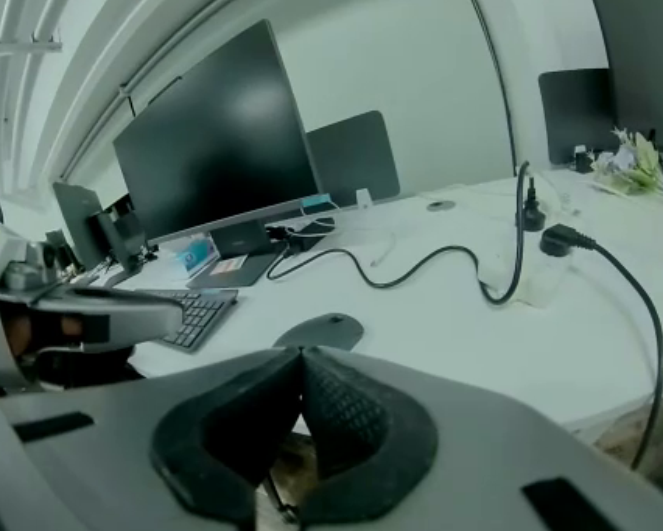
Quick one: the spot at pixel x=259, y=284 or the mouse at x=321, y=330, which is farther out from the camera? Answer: spot at pixel x=259, y=284
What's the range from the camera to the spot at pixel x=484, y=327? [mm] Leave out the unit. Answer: 216
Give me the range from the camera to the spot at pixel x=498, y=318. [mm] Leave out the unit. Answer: 218
